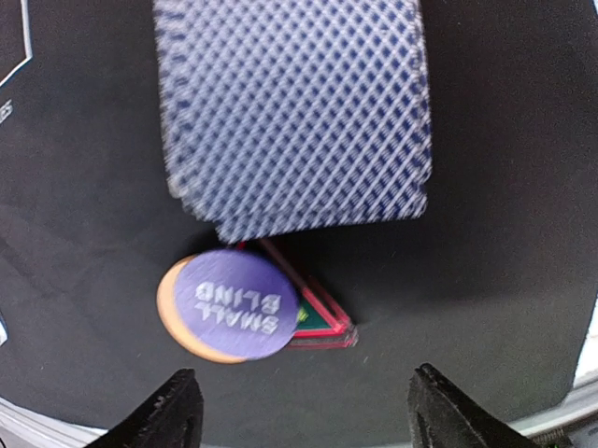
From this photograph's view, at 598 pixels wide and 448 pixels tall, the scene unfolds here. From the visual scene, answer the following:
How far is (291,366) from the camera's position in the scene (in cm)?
13.6

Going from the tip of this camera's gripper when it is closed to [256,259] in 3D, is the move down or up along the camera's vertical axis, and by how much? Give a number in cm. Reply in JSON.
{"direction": "up", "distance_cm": 4.0}

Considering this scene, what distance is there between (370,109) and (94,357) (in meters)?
0.197

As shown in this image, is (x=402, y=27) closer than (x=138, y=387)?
Yes

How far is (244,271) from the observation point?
0.102 meters

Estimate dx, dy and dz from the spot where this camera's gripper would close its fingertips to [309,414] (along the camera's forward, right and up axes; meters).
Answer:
(0.054, 0.003, -0.049)

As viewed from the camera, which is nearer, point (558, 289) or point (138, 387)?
point (558, 289)

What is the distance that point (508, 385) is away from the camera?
0.131 metres

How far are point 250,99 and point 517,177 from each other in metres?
0.097

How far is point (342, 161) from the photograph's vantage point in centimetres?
8.0

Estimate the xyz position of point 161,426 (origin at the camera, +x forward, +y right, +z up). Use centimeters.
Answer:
(6.4, -3.6, -5.2)

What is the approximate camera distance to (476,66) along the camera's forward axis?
3.48 inches

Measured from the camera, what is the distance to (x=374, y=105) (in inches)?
2.87

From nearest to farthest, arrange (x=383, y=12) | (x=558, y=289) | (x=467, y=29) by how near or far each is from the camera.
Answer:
(x=383, y=12) < (x=467, y=29) < (x=558, y=289)

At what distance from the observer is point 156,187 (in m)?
0.113

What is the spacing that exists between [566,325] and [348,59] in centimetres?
16.2

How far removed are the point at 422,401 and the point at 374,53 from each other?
9.9 centimetres

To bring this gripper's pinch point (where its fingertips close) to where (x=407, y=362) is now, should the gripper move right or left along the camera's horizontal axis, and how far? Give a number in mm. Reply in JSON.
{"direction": "right", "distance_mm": 47}

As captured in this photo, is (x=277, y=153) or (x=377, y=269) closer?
(x=277, y=153)

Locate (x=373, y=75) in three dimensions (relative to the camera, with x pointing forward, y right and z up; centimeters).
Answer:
(7.0, 1.7, 3.5)

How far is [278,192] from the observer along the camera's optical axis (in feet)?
0.279

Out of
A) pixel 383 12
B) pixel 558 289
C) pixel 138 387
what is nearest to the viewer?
pixel 383 12

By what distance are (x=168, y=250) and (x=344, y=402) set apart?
11.1cm

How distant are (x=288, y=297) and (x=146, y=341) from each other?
90 millimetres

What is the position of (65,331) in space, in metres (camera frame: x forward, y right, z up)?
(0.150, -0.144, -0.067)

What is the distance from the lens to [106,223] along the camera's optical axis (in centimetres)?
12.1

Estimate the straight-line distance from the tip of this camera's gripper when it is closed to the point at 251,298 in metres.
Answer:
0.034
